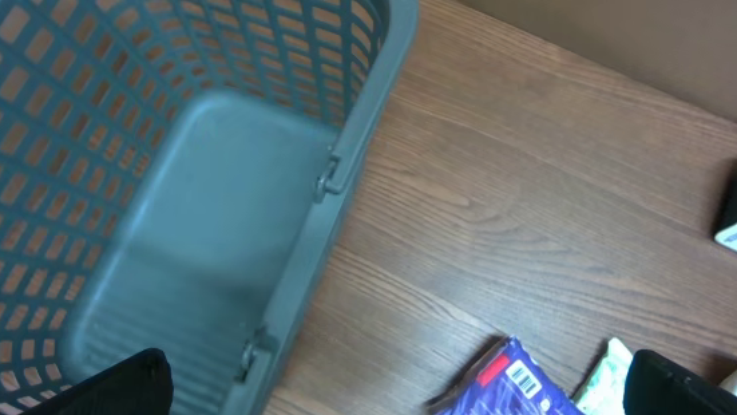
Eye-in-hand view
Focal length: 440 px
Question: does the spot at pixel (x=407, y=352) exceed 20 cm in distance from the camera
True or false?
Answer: True.

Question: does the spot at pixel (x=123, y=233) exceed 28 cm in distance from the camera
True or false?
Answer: True.

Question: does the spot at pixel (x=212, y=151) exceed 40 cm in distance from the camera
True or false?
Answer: True.

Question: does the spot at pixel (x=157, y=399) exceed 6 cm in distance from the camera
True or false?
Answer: True.

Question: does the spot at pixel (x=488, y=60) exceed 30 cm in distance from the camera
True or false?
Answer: True.

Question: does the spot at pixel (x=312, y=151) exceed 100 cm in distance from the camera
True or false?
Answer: False.

